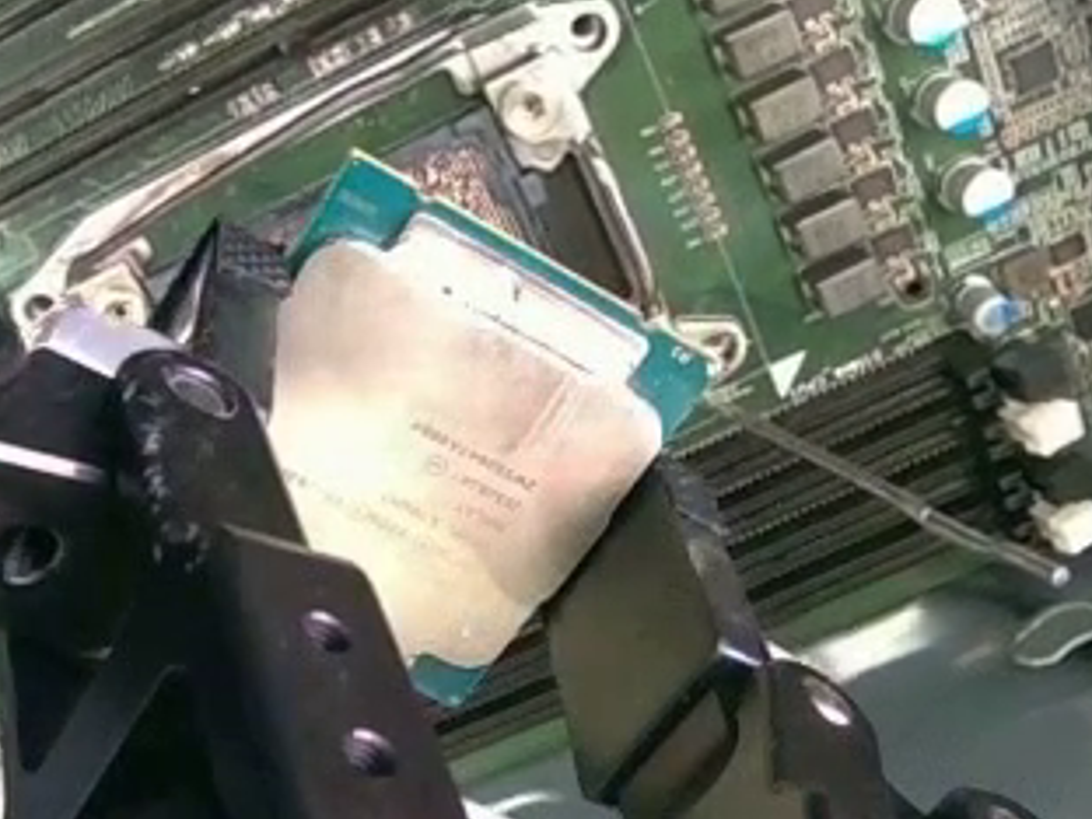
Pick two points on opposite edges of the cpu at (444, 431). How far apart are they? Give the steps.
Physical span ≈ 4.2 cm
Edges: (281, 305), (591, 546)
Span in the image = √((591 - 281)² + (546 - 305)²) = 393 px
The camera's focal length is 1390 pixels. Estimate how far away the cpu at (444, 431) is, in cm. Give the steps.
Depth = focal length · physical span / span in the image = 1390 · 4.2 / 393 = 14.9 cm
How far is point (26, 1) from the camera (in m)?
0.199
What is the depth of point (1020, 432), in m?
0.220
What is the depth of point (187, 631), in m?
0.090
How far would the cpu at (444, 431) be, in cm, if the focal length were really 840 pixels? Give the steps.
Depth = focal length · physical span / span in the image = 840 · 4.2 / 393 = 9.0 cm
